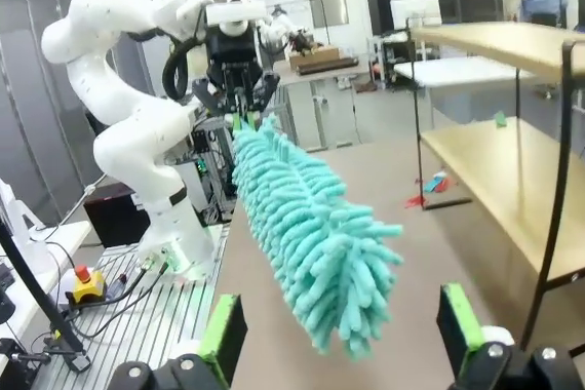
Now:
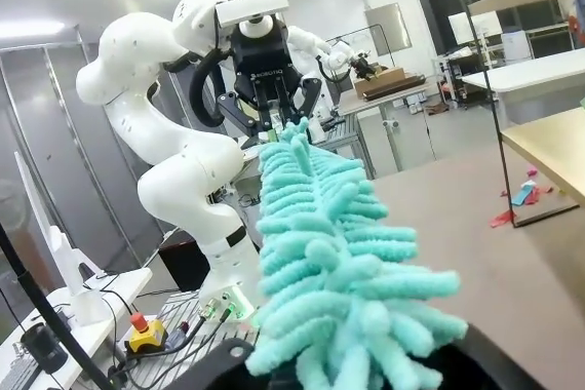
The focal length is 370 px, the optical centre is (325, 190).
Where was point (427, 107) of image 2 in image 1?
[356, 84]
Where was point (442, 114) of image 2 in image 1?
[370, 93]
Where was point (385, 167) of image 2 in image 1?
[308, 138]
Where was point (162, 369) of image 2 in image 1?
[105, 319]
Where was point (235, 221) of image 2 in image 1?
[178, 182]
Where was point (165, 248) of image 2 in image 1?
[90, 202]
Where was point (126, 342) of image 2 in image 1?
[68, 292]
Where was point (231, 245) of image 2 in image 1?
[173, 204]
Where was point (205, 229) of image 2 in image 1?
[152, 189]
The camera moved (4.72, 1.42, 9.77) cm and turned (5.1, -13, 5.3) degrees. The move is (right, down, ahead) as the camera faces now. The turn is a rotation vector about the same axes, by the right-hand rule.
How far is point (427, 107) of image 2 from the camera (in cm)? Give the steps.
Match in image 1: (356, 84)
Lens distortion: small
With the camera's turn undone = (356, 84) rotated by (-5.1, 13, -5.3) degrees = (433, 109)
Disparity in x = 433 - 427 = 6 px, too small to triangulate
Depth ≈ 548.4 cm
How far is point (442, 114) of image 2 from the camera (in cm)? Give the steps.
Match in image 1: (370, 93)
Lens distortion: small
With the camera's turn undone = (370, 93) rotated by (-5.1, 13, -5.3) degrees = (449, 116)
Disparity in x = 449 - 442 = 7 px, too small to triangulate
Depth ≈ 476.5 cm
